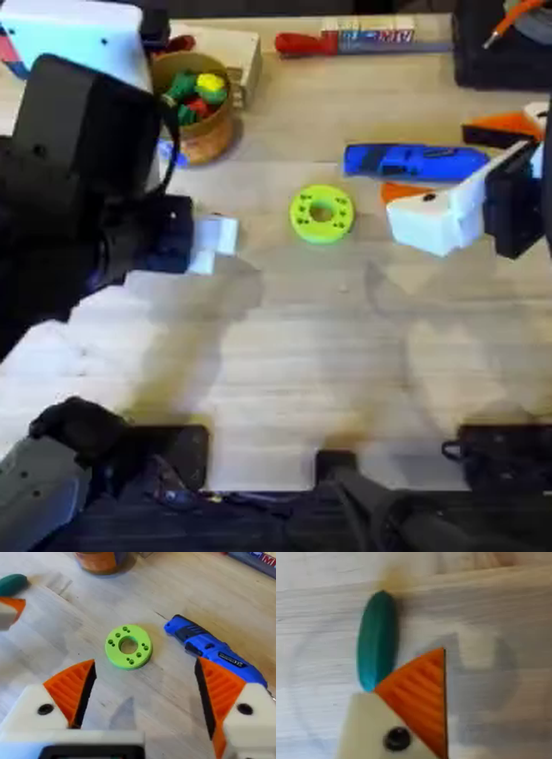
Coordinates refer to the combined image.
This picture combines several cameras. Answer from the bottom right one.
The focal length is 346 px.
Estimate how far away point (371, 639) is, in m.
0.30
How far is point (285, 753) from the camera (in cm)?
33.9
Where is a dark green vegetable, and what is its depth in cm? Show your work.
Position in the image: (377, 637)
Edge pixels: (357, 638), (397, 643)
Span in pixels = √((397 − 357)² + (643 − 638)²) = 40 px
Actual span ≈ 3.6 cm
Depth = focal length × actual span ÷ span in pixels = 346 × 3.6 ÷ 40 = 31.1 cm
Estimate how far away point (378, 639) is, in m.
0.30
